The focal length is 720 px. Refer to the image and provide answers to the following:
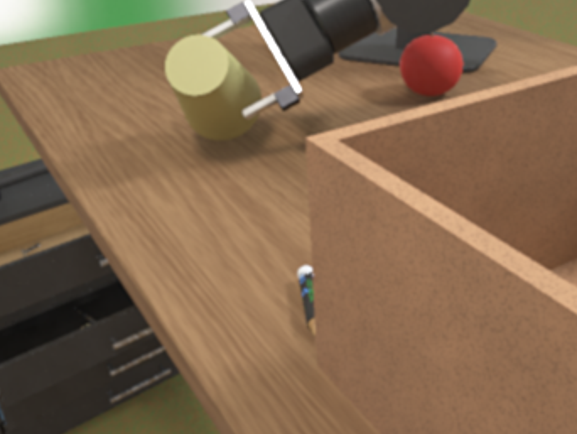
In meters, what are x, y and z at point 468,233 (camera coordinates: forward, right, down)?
(0.313, 0.079, 0.007)

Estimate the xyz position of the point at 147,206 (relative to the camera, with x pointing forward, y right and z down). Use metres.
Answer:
(0.714, -0.135, -0.010)

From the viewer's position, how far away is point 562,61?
104.3 centimetres

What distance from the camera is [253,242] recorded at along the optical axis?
2.116 feet

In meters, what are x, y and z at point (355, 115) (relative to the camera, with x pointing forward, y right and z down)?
(0.893, 0.083, -0.126)

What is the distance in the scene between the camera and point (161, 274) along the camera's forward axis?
2.000ft

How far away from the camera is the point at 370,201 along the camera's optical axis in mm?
370

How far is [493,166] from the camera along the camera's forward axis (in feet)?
1.590

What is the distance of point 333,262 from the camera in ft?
1.408

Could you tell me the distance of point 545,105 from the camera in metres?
0.486

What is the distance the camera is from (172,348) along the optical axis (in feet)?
1.785

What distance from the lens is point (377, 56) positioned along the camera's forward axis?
3.502ft
